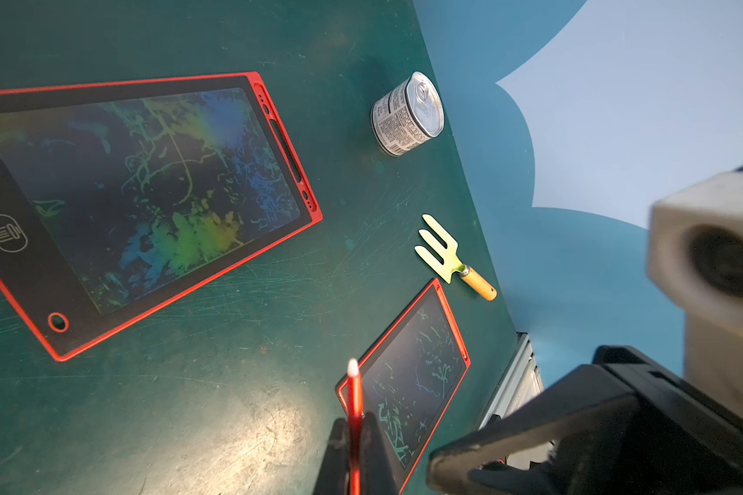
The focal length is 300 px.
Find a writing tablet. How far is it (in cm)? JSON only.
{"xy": [109, 192], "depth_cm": 19.3}
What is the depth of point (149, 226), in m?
0.205
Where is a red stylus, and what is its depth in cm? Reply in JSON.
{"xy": [356, 433], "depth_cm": 8.6}
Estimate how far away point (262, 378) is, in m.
0.244
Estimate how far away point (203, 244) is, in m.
0.226
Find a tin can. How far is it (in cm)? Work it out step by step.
Location: (406, 115)
Edges: (373, 132), (439, 96)
Size in the image = sqrt((439 - 373)**2 + (132 - 96)**2) = 75 px
Real size ~ 9.3 cm
Depth = focal length * real size / size in the image = 300 * 9.3 / 75 = 37.2 cm
